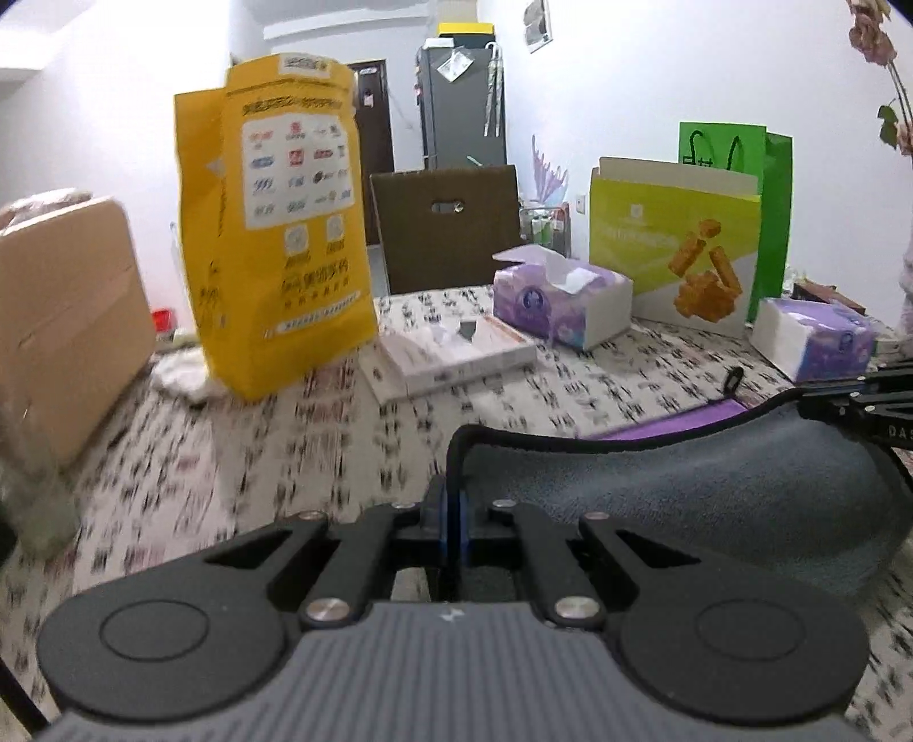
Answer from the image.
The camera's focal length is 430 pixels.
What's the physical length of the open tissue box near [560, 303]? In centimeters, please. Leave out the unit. 16.7
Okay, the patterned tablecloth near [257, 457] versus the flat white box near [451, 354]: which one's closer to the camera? patterned tablecloth
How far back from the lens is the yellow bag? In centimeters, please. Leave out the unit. 32.2
